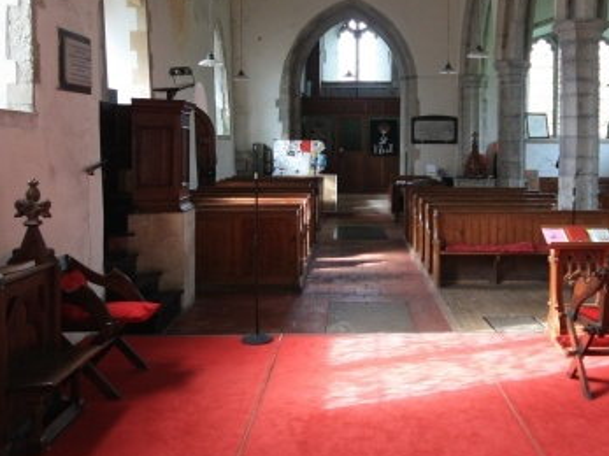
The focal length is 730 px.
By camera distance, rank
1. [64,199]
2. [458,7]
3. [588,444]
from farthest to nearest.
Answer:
[458,7], [64,199], [588,444]

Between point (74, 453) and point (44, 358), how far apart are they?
51 centimetres

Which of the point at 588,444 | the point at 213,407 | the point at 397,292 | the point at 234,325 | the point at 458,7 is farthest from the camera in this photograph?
the point at 458,7

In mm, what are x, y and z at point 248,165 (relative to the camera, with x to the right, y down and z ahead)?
(-1204, -1404, 16074)

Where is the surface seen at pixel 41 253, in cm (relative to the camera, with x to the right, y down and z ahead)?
(-128, 11, 372)

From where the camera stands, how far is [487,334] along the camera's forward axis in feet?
16.7

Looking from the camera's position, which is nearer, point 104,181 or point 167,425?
point 167,425

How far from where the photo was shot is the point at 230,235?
6842mm

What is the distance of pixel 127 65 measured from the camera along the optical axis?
9.14 metres

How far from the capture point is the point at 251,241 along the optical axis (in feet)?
22.2

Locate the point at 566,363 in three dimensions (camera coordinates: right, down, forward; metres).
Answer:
(1.54, 0.79, 4.28)

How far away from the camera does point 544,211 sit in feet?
23.0

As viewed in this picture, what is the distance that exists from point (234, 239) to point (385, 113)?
1219 centimetres

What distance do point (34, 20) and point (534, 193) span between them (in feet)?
21.5

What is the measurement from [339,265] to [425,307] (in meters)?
2.36

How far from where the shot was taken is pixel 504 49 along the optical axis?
11.4 m

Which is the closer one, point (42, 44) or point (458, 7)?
point (42, 44)

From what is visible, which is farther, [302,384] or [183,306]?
[183,306]

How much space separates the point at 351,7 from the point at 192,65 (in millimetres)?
5542

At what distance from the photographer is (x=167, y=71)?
32.7ft

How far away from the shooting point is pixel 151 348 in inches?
192

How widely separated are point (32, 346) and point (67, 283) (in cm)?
52

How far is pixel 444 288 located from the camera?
6.91m
